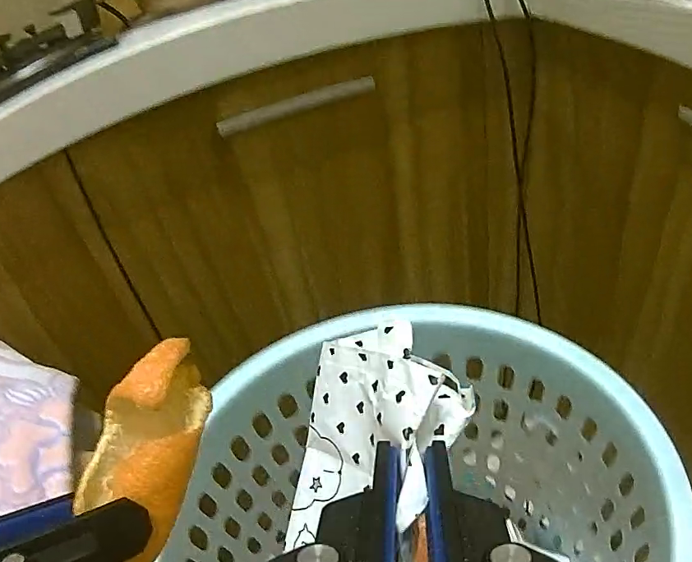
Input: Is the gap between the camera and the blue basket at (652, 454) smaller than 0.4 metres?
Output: Yes.
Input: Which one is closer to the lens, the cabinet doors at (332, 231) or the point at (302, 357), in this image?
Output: The point at (302, 357).
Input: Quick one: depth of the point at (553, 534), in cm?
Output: Around 31.0 centimetres.
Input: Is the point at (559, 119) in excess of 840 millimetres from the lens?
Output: No.
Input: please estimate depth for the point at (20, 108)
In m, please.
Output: Around 0.318 metres.
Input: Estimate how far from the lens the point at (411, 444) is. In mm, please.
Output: Around 129 millimetres.
